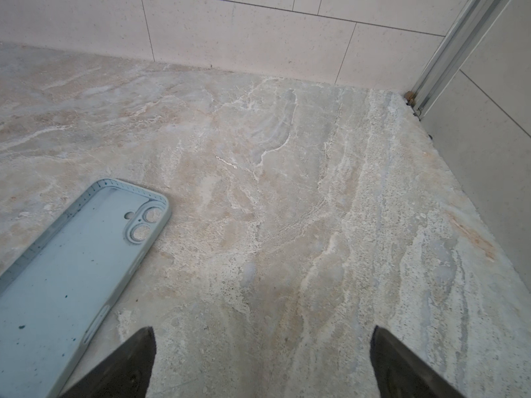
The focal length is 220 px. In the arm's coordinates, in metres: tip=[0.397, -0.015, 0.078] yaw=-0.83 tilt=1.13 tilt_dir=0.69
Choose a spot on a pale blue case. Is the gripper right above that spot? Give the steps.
Pale blue case: at (54, 275)
Going straight down, the gripper lands at: (244, 364)
Error right in the picture ≈ -0.140 m
Error up in the picture ≈ 0.050 m
Picture right, in the arm's axes = (cos(yaw), sin(yaw)) = (cos(-0.83), sin(-0.83)) = (0.675, -0.738)
Picture up, in the arm's axes = (-sin(yaw), cos(yaw)) = (0.738, 0.675)
Move = error right · picture right + error up · picture up = -0.140 · (0.675, -0.738) + 0.050 · (0.738, 0.675) = (-0.058, 0.137) m
Target = tip + move = (0.397, -0.015) + (-0.058, 0.137) = (0.339, 0.122) m
Distance to move = √((-0.058)² + 0.137²) = 0.149 m
Lined up (within 0.02 m)? 0.149 ≥ 0.02, so no
